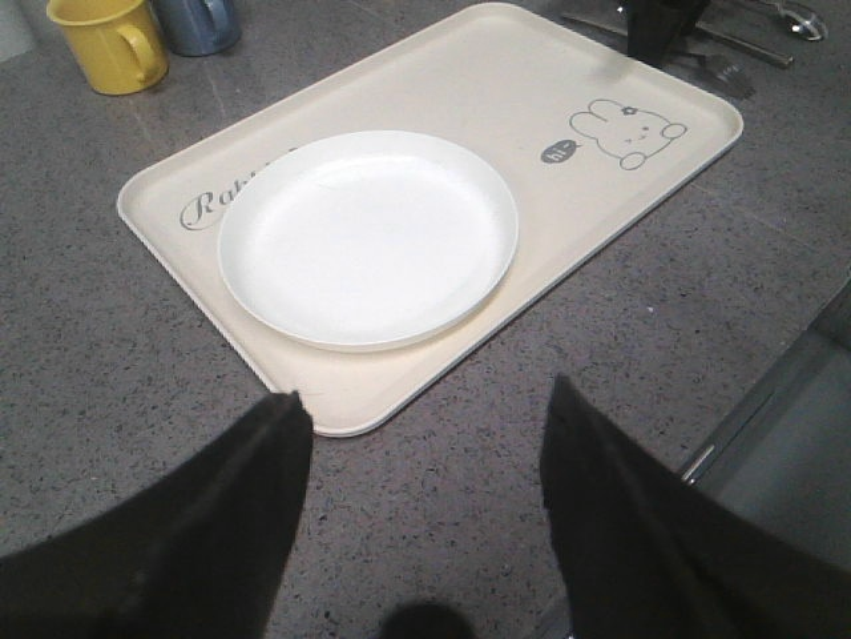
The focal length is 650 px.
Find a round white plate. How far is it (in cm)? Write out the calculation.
Pixel: (367, 238)
Opposite edges: (220, 240), (516, 240)
Size in pixels = 516 - 220 = 296 px
Real size: about 18.1 cm
Distance from the camera = focal length * real size / size in pixels = 650 * 18.1 / 296 = 39.7 cm
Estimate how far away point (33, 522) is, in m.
0.32
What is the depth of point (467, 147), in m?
0.47
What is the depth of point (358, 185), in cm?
44.7
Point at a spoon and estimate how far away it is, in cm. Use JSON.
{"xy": [805, 23], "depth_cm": 54.6}
